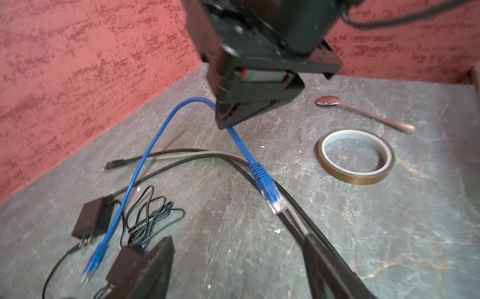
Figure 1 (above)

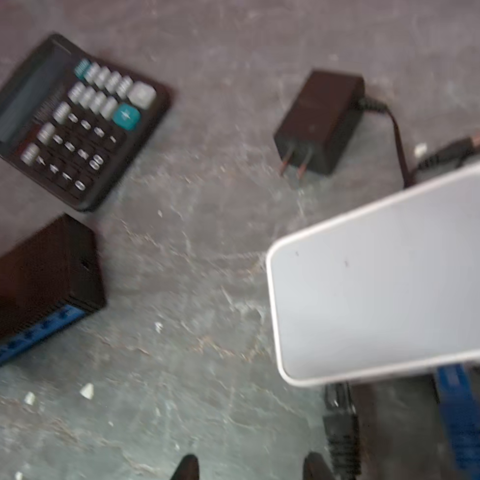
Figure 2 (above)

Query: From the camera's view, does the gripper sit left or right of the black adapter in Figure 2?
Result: left
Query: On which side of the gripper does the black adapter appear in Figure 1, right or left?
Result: left
